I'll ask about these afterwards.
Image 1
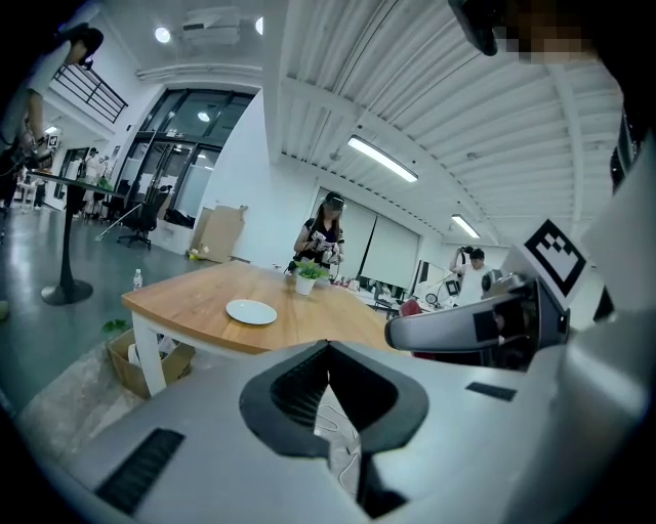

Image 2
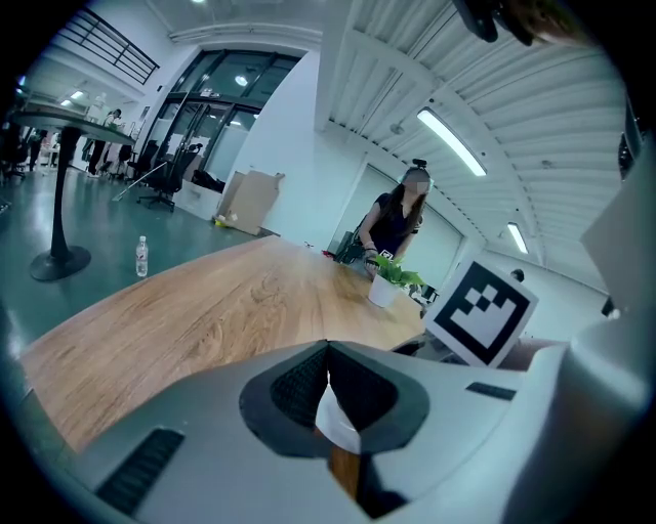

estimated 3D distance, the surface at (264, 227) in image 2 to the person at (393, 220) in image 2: 262 centimetres.
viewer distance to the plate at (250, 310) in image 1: 45 centimetres.
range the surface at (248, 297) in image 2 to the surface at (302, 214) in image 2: 287 centimetres.
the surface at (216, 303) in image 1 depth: 42 centimetres.
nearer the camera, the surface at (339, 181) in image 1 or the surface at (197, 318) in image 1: The surface at (197, 318) in image 1.
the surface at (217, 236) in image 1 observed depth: 276 centimetres.
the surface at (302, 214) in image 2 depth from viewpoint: 292 centimetres.
